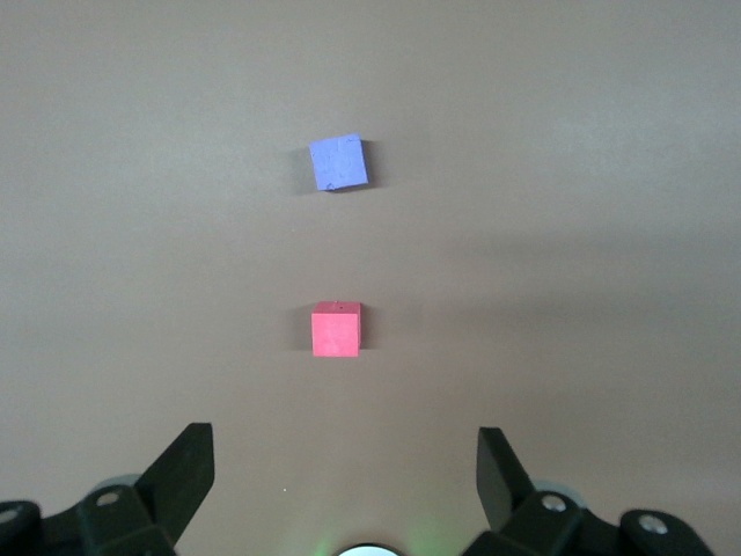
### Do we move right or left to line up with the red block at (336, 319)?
left

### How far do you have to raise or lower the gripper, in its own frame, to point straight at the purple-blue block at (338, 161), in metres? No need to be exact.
up: 0.17

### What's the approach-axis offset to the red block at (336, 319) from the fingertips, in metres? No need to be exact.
0.42

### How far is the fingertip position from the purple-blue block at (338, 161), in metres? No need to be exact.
0.43

